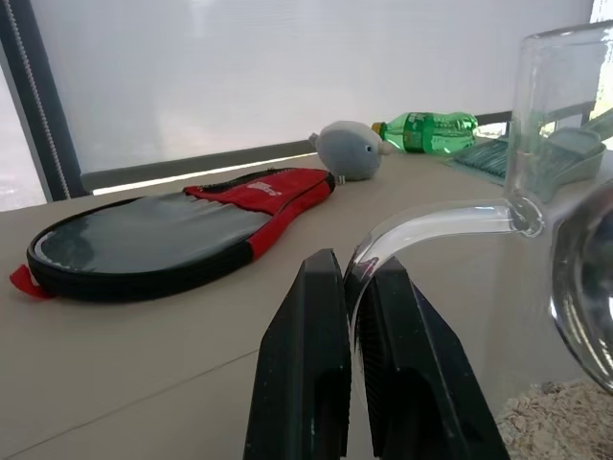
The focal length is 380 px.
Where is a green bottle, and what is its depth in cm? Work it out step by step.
Location: (431, 133)
Endpoints: (424, 113), (424, 151)
Size in the image = 151 − 113 = 38 px
Physical size ≈ 5.8 cm
Depth = focal length × physical size ÷ size in the image = 380 × 5.8 ÷ 38 = 58.0 cm
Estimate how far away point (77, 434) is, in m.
0.144
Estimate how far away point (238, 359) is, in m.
0.178
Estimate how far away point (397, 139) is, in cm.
60.4
